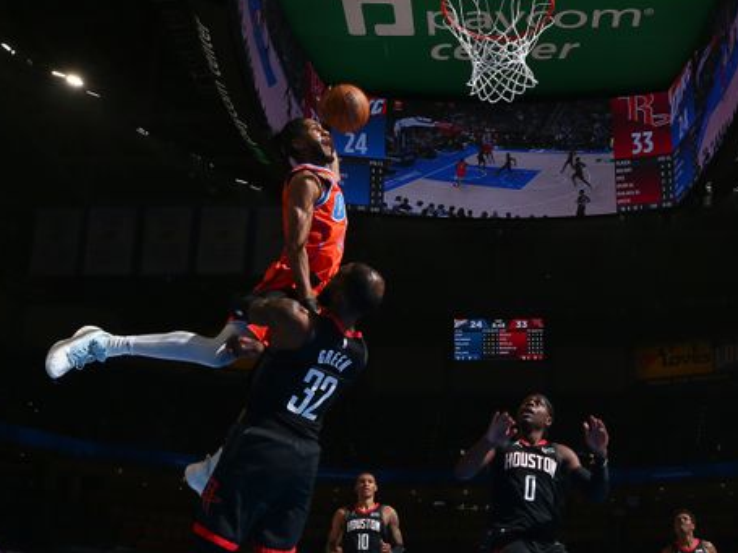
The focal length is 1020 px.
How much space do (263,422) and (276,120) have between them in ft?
26.6

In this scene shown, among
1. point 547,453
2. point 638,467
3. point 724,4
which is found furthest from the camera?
point 638,467

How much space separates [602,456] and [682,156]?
8565 mm

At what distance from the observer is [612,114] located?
15.0 metres

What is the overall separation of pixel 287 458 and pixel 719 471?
85.8 ft

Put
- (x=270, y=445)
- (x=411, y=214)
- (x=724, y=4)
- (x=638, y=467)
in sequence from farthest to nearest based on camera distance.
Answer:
(x=638, y=467)
(x=411, y=214)
(x=724, y=4)
(x=270, y=445)

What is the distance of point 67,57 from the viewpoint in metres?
18.2

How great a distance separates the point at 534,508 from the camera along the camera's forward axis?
658cm

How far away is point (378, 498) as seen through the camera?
31931mm

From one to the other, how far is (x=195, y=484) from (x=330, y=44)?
31.2ft

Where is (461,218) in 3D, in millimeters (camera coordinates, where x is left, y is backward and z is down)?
(-1336, -14784, -841)

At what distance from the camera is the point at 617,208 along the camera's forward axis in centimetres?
1466

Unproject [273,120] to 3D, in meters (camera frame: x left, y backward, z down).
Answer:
(1.13, -12.60, -1.86)

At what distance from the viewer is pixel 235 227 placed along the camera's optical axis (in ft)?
74.7

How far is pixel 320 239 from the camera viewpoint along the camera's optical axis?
19.2 feet

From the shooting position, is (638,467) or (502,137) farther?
(638,467)

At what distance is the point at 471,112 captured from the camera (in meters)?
15.2

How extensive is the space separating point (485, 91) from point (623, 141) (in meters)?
2.87

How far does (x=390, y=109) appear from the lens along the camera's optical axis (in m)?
15.0

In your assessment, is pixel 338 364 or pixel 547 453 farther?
pixel 547 453

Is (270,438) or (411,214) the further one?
(411,214)

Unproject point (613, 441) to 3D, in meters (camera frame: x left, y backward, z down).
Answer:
(-7.42, -30.34, 5.02)

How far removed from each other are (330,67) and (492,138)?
8.65 feet
